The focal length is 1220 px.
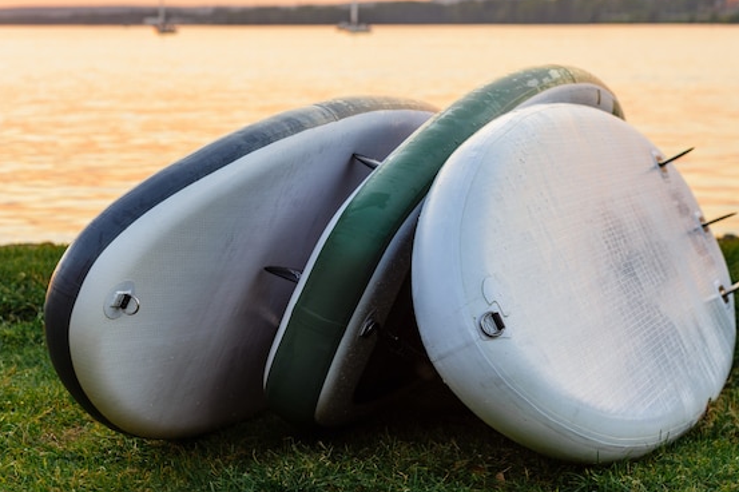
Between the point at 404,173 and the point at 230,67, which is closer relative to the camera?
the point at 404,173

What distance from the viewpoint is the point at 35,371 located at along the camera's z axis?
5.15 meters

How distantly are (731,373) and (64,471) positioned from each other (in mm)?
2750

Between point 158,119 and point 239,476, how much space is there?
1716 centimetres

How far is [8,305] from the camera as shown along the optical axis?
6.12m

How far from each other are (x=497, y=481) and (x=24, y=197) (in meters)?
9.11

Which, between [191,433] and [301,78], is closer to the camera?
[191,433]

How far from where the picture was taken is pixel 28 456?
4.05 meters

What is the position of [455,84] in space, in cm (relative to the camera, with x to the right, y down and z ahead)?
(231, -434, 3279)

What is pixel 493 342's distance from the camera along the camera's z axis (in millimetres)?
3364

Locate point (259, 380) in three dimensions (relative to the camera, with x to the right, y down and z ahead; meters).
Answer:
(-0.38, 0.47, 4.26)

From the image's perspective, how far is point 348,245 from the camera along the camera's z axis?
366 centimetres

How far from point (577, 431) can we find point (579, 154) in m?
1.06

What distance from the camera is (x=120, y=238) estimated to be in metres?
3.74

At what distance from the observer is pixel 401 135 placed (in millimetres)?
4719

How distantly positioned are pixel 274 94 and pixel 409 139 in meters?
24.6

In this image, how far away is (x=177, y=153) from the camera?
15.4 metres

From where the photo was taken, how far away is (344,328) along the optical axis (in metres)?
3.70

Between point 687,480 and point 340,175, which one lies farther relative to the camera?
point 340,175

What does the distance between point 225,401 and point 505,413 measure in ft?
3.81

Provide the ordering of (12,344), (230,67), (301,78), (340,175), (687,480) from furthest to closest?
1. (230,67)
2. (301,78)
3. (12,344)
4. (340,175)
5. (687,480)

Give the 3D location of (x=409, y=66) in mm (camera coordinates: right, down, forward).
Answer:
(1507, -6758, 45730)

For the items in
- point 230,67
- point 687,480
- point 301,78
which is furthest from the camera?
point 230,67
